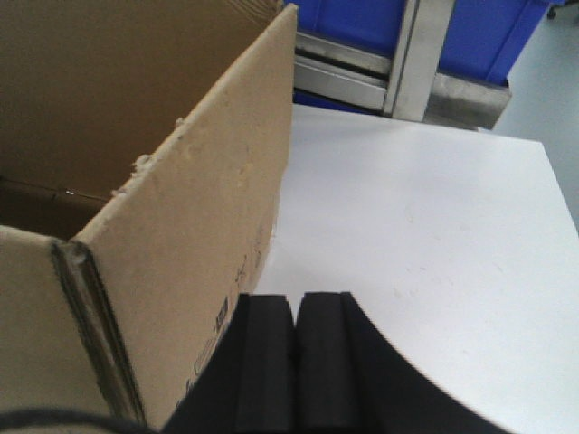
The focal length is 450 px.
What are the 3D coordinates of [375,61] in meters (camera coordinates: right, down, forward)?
(0.138, -0.224, 0.717)

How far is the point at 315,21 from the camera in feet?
2.386

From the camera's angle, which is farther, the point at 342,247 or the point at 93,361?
the point at 342,247

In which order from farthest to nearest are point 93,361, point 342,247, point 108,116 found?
point 342,247 → point 108,116 → point 93,361

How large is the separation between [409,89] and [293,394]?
67.2cm

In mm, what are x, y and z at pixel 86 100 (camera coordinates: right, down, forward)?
(-183, -92, 410)

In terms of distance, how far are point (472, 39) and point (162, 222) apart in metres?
0.656

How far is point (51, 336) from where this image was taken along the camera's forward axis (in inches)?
6.31

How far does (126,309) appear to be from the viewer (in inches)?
6.39

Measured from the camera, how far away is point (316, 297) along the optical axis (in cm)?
10.5

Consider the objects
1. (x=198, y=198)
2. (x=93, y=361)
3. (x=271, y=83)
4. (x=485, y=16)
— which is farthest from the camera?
(x=485, y=16)

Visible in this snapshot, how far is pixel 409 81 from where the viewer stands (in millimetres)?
682

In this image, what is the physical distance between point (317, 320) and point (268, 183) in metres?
0.284

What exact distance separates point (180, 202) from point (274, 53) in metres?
0.145

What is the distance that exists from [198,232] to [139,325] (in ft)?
0.186

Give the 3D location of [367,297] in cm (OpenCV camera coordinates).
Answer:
(8.0, 9.6, 45.3)

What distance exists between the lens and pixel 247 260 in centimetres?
36.1

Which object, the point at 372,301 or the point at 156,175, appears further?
the point at 372,301

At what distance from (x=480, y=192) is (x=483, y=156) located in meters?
0.085

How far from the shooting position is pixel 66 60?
1.269 ft

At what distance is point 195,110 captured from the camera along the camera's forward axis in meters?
0.191

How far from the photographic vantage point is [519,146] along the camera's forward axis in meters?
0.668

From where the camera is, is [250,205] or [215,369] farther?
[250,205]
